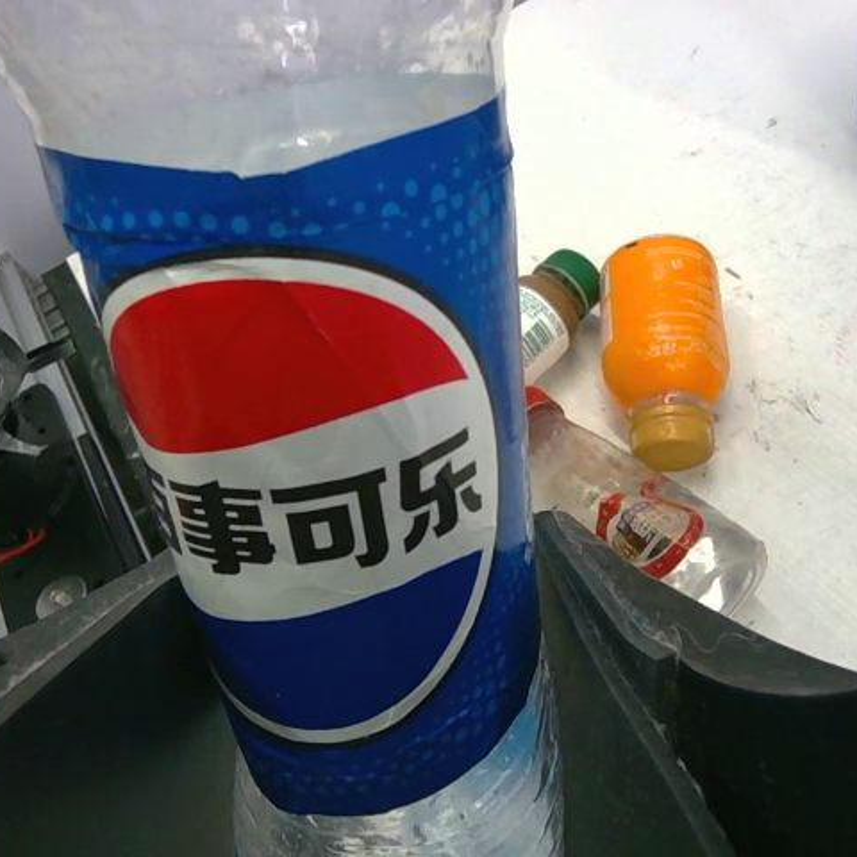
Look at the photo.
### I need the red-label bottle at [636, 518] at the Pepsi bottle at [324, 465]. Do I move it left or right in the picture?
left

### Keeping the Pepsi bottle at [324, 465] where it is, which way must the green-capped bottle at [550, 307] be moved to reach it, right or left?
left

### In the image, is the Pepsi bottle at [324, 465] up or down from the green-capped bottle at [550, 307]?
down

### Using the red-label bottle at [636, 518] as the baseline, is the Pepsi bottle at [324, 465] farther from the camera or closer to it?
closer

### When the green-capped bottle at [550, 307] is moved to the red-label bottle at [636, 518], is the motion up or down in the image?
down

